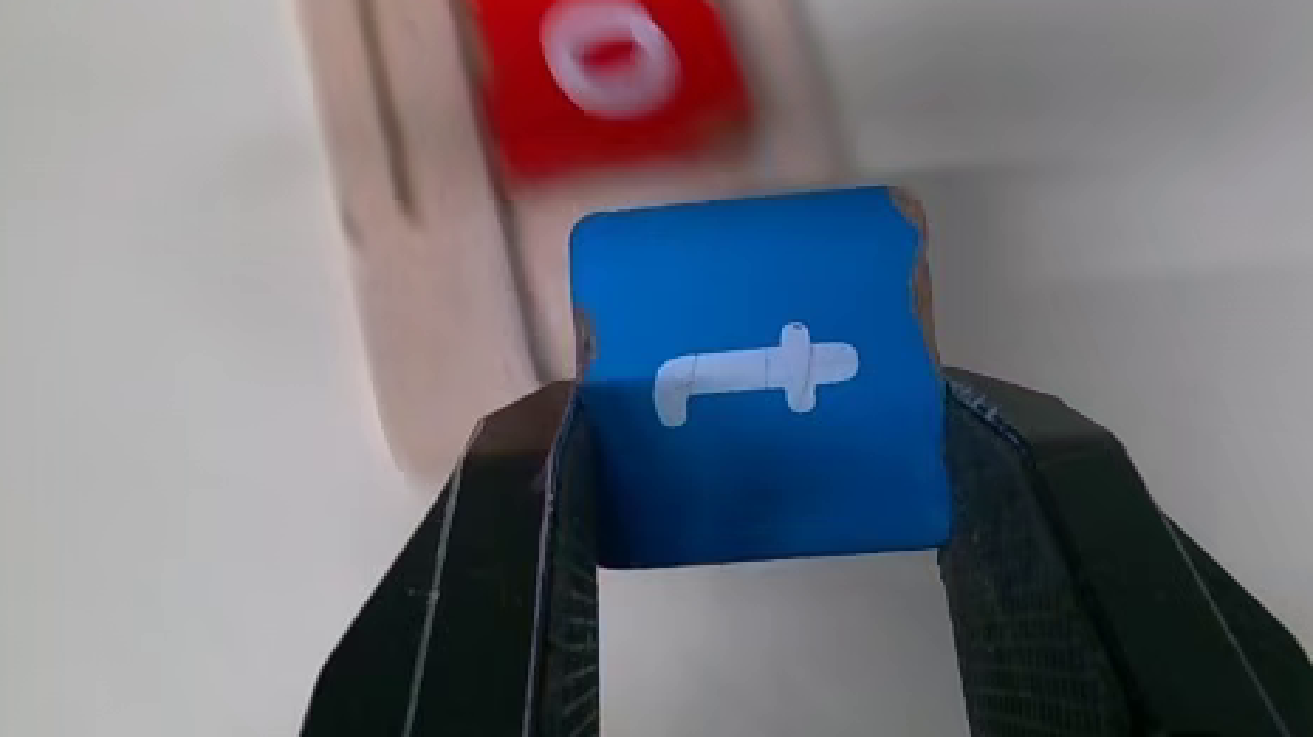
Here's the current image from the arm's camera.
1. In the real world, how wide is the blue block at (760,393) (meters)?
0.030
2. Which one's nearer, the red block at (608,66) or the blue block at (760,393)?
blue block
